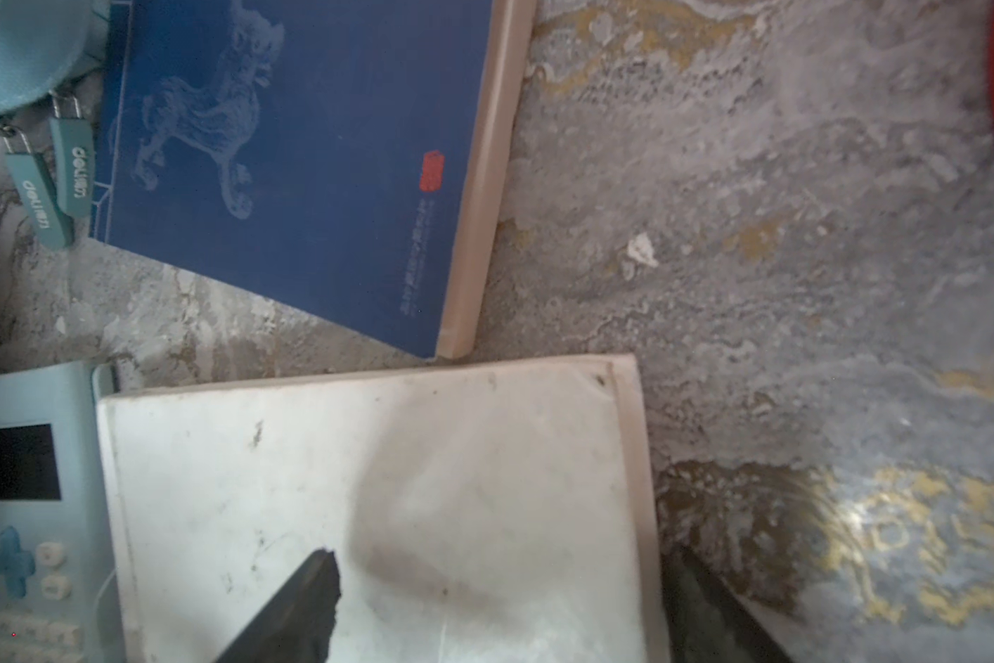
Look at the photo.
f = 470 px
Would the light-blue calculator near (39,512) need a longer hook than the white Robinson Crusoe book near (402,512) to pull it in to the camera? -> yes
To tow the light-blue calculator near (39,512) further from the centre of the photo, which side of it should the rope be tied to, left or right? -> left
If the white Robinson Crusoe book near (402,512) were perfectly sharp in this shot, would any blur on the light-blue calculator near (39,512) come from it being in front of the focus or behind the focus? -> behind the focus
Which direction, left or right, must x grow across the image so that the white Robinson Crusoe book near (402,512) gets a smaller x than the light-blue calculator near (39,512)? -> left
